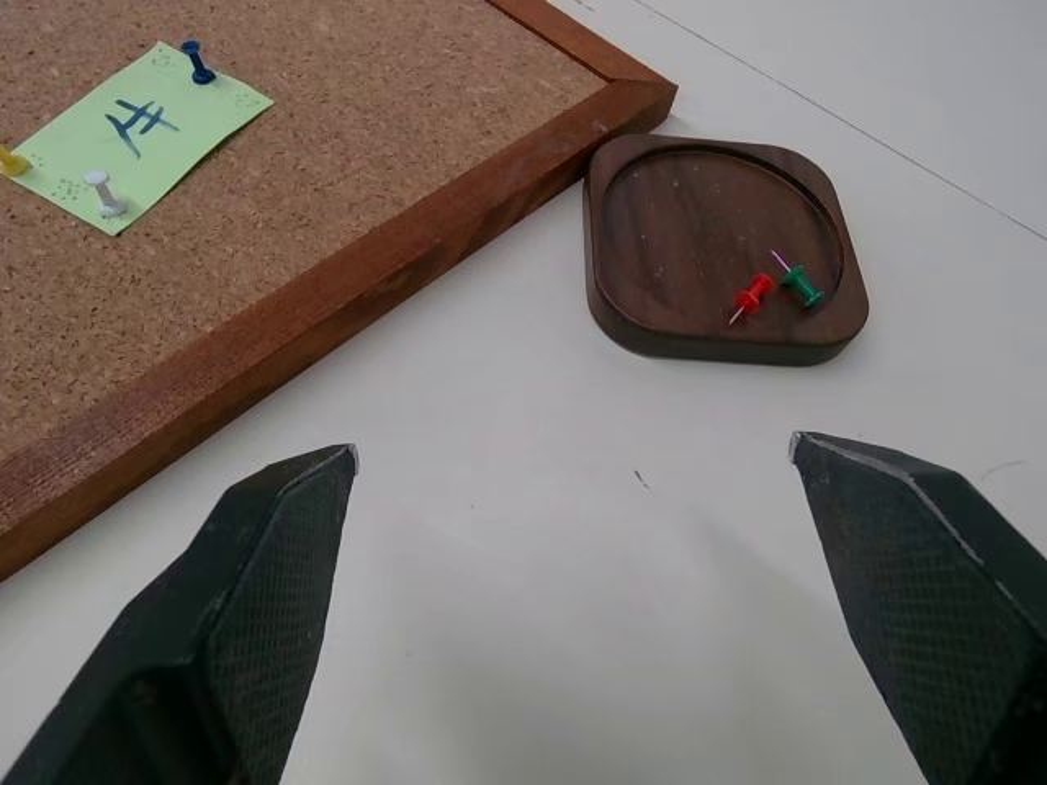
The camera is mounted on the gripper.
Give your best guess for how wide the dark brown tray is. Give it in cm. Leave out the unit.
9.1
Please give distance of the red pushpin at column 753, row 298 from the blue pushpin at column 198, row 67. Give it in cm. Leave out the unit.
20.2
